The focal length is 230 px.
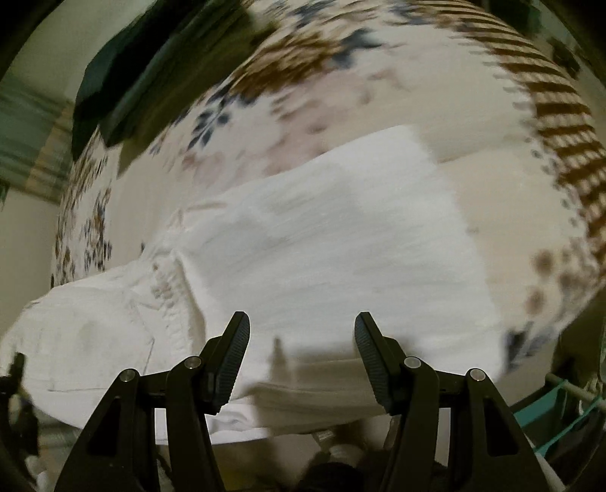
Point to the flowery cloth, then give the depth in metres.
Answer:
(341, 83), 0.182 metres

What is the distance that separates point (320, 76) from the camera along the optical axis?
7.61 inches

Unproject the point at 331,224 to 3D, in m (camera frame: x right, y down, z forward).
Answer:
(0.020, -0.021, 0.158)

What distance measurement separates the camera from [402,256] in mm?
137

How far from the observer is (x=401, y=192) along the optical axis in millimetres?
143

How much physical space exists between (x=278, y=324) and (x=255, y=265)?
0.161 feet

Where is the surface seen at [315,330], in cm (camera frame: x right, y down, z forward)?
(0.8, 5.1, 15.4)

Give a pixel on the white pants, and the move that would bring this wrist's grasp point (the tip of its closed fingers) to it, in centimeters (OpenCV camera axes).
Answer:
[333, 250], offset (1.9, -4.0, 2.7)

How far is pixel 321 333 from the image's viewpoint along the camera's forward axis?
15.1cm

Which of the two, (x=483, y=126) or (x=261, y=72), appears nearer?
(x=483, y=126)

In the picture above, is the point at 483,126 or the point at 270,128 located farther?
the point at 270,128

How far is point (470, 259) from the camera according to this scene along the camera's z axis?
12.1 centimetres

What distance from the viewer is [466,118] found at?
0.433ft

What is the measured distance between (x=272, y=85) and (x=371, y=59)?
0.382ft

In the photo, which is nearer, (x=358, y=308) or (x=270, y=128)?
(x=358, y=308)

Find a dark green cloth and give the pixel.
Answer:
[125, 87]

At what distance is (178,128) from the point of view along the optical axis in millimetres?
284

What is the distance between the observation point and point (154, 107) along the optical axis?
300 mm

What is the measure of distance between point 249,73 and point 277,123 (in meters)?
0.134

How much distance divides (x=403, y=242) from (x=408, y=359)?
0.081 metres
